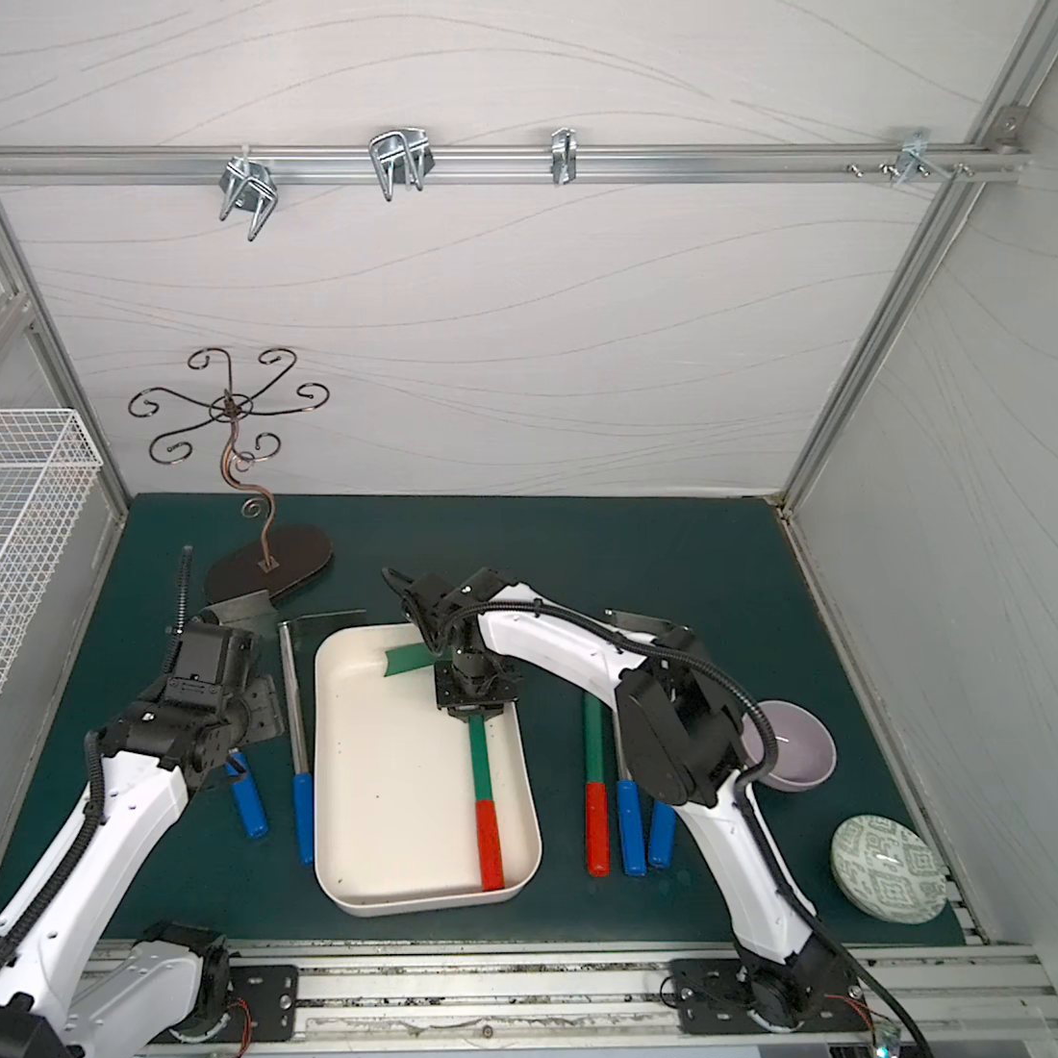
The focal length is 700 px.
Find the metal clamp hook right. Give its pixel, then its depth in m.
(915, 156), 0.780 m
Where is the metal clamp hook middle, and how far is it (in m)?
(405, 157), 0.782 m
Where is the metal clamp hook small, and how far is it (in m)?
(563, 161), 0.795 m
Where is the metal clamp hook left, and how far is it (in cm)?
(251, 186), 77.9 cm
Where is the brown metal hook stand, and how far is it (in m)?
(272, 564), 1.121 m
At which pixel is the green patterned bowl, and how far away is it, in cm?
(887, 867), 83.6 cm
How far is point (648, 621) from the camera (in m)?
1.071
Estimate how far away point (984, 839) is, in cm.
85.6
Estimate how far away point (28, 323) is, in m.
0.956
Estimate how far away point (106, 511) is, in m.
1.245
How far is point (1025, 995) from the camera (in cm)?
77.0
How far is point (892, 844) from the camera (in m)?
0.836
